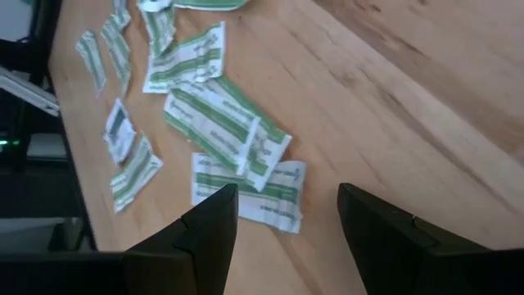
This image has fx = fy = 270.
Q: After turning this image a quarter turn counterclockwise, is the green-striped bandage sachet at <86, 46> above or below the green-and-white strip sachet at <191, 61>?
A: below
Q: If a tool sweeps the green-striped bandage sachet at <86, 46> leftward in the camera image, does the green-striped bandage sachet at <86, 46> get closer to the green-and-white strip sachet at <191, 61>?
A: no
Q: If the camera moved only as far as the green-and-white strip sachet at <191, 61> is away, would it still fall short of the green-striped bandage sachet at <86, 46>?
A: yes
